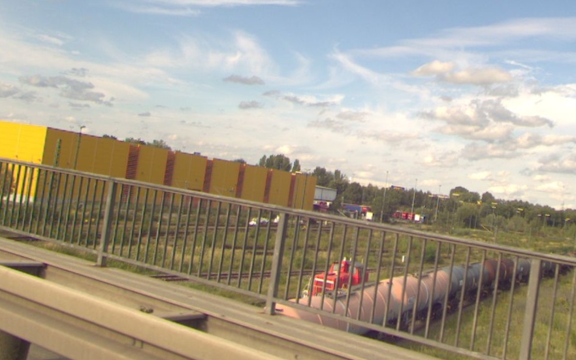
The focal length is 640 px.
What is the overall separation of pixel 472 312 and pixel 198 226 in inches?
2334

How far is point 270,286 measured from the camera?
63.9 meters

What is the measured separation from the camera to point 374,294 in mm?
40759

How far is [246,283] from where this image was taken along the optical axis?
64184 millimetres

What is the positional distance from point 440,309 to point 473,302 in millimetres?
15383

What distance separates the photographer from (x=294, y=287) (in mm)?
64626

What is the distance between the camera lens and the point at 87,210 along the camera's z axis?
26.2 feet

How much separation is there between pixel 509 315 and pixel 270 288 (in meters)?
23.8

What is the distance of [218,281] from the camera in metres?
62.8

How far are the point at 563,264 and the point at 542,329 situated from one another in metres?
56.7

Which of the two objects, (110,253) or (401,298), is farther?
(401,298)

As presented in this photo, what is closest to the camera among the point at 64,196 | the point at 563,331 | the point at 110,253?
the point at 110,253

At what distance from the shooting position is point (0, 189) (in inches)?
359

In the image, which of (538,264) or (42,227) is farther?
(42,227)

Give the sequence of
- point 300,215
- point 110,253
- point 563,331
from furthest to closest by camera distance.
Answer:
point 563,331 > point 110,253 > point 300,215

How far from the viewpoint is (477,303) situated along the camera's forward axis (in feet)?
232

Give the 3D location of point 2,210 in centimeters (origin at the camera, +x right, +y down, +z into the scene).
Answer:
(-365, 39, 896)

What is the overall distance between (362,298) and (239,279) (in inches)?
1184

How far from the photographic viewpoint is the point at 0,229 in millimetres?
8820

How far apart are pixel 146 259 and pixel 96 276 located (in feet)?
176

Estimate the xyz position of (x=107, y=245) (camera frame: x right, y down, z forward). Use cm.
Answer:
(-203, 72, 773)

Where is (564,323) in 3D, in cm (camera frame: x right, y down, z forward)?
(2643, 1320, 5878)

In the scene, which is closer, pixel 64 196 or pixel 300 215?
pixel 300 215
